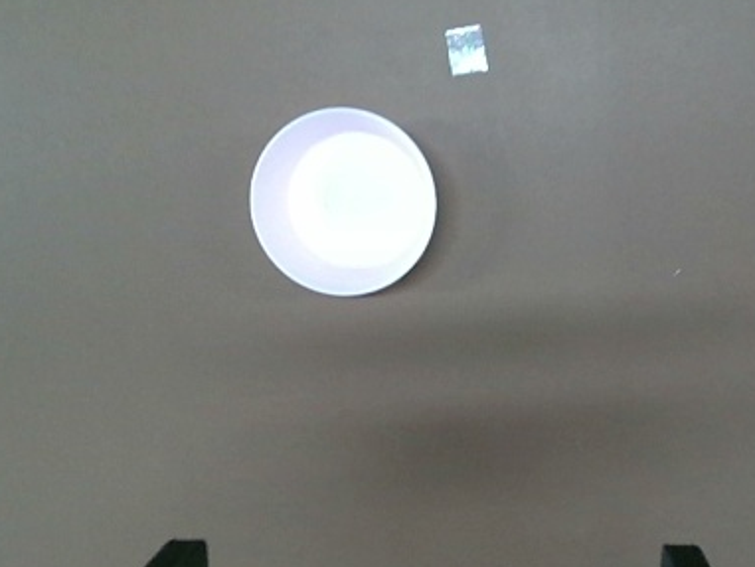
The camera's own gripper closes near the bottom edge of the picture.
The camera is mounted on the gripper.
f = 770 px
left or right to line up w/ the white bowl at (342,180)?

Left, as far as I can tell.

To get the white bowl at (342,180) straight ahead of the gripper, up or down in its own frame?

Shift up.

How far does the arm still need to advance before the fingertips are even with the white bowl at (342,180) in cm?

36.5 centimeters.

